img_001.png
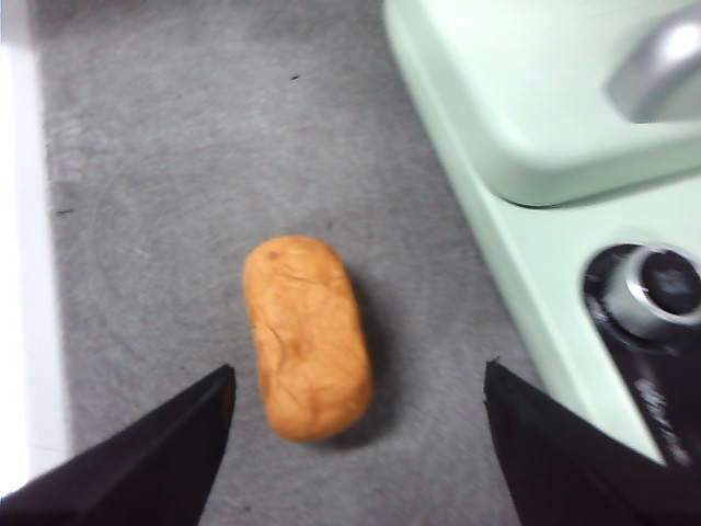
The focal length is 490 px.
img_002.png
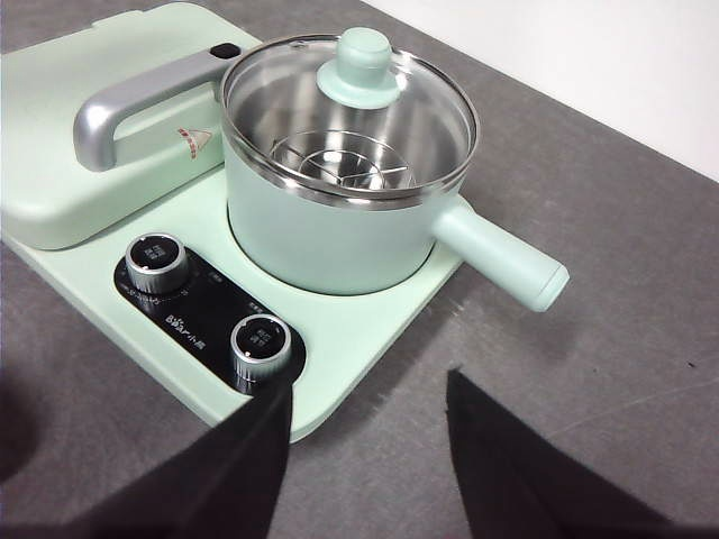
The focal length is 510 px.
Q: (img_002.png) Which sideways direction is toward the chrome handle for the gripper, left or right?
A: left
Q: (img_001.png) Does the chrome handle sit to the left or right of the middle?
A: right
